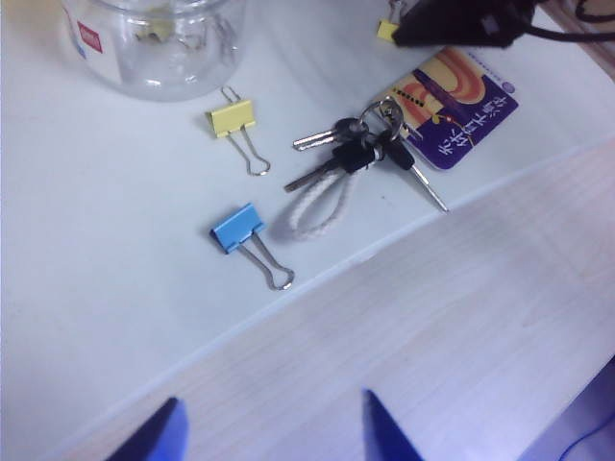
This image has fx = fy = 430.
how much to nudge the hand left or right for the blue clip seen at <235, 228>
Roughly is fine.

My estimate is 3 centimeters left.

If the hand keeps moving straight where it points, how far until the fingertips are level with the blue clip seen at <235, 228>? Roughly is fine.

The blue clip seen at <235, 228> is 13 centimeters ahead.

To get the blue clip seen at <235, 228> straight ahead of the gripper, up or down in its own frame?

In the gripper's own frame, the vertical direction toward the blue clip seen at <235, 228> is down.

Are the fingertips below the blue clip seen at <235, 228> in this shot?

Yes.

